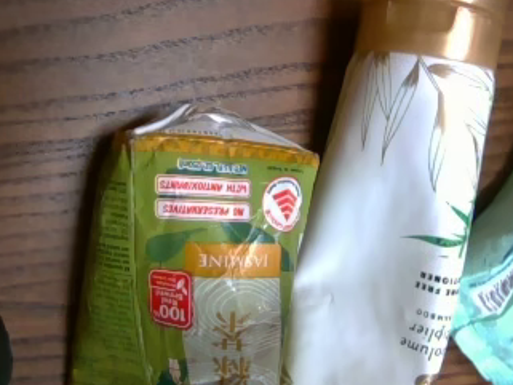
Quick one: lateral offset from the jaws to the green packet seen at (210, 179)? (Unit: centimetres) left: 1.5
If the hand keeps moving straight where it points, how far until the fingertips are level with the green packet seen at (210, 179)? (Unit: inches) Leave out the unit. 1.8
